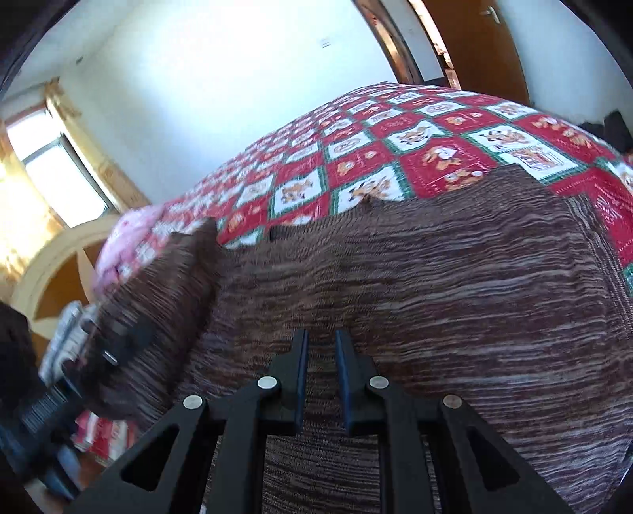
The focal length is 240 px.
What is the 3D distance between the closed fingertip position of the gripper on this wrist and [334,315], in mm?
20

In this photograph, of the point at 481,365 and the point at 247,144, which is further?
the point at 247,144

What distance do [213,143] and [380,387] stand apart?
2371mm

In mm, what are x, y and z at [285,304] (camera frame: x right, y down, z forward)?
(-25, 23, 173)

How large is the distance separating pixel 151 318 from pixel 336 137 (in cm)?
46.4

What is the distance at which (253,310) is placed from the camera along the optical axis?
190mm

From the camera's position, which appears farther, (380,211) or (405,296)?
(380,211)

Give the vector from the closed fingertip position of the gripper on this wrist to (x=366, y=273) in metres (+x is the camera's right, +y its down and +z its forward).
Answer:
(0.029, -0.036, 0.024)

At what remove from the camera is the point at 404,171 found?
0.24 meters

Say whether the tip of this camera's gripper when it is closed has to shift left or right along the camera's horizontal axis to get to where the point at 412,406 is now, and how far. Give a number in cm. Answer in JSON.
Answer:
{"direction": "right", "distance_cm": 2.7}

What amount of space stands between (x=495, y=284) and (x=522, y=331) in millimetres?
31

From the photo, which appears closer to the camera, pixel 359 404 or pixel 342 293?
pixel 359 404

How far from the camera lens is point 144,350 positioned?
5.85 inches

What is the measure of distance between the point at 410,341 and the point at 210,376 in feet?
0.48

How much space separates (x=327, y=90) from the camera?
165.3 centimetres

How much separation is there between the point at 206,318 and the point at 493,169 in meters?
0.29

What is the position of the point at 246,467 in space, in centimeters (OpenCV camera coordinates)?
(-1.7, 4.5, 4.1)

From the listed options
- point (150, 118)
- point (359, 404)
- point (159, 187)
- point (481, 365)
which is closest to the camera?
point (359, 404)

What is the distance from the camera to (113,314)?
146 millimetres

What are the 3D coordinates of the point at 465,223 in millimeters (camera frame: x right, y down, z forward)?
(96, -32, 138)

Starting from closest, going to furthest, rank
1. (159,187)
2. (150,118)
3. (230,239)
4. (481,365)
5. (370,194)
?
(481,365) < (370,194) < (230,239) < (150,118) < (159,187)

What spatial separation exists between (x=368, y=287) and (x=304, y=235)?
0.321 ft

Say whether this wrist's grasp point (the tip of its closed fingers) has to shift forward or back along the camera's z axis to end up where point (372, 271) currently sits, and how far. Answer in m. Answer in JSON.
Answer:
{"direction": "forward", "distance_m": 0.023}

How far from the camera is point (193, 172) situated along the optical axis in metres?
2.00

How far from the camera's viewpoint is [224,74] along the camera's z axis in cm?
144.4

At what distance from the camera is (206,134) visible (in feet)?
5.85

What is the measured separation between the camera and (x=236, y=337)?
18.1cm
